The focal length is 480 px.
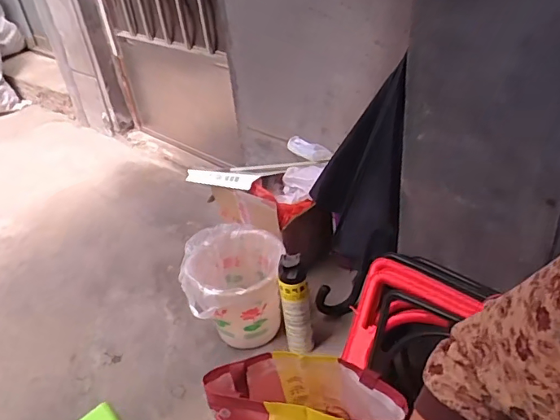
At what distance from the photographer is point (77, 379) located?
1.191m

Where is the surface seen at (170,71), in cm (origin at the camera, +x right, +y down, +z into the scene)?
(-41.6, -52.7, 180.9)

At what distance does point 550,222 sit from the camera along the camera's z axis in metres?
0.694

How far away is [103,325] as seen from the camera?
130.2 centimetres

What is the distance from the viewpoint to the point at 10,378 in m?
1.190

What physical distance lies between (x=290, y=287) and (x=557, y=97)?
0.623 m

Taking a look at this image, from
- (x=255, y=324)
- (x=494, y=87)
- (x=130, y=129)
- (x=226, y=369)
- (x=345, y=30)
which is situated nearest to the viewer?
(x=494, y=87)

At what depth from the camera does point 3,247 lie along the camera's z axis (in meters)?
1.682

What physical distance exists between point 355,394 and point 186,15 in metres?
1.280

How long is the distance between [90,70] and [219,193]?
1098mm

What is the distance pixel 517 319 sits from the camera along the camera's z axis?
348 millimetres

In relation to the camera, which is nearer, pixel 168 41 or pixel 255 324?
pixel 255 324

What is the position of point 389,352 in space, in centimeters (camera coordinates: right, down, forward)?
(20.6, 26.9, 89.9)

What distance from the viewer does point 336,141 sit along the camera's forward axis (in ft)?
4.045

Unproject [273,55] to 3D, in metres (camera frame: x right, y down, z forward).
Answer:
(-0.018, -0.410, 1.267)

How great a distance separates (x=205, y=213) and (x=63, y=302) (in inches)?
21.70

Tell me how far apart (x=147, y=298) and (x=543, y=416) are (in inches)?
47.85

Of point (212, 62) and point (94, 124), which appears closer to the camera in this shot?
point (212, 62)

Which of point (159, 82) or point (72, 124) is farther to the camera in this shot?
point (72, 124)

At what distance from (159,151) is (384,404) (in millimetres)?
1489

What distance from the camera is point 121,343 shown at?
1.286 meters

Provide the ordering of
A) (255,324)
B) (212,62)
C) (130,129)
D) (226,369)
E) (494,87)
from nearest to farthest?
(494,87) < (226,369) < (255,324) < (212,62) < (130,129)

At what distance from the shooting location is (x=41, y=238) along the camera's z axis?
171.4cm
